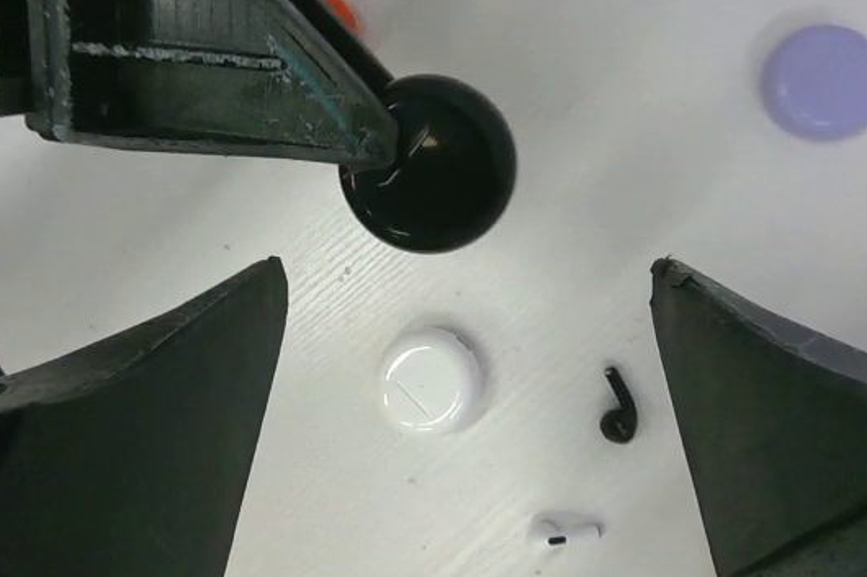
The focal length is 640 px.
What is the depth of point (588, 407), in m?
0.289
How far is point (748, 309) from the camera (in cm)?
11.0
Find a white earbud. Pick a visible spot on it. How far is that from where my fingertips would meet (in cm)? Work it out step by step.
Where the fingertips would meet: at (468, 272), depth ≈ 14.9 cm
White earbud: at (547, 536), depth ≈ 27.7 cm
Forward = object depth - fingertip depth = 27.7 - 14.9 = 12.8 cm
Right of the fingertips ≈ 3.3 cm
Down from the fingertips ≈ 13.0 cm
Distance = √(forward² + right² + down²) = √(12.8² + 3.3² + 13.0²) = 18.5 cm
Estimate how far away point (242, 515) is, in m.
0.316
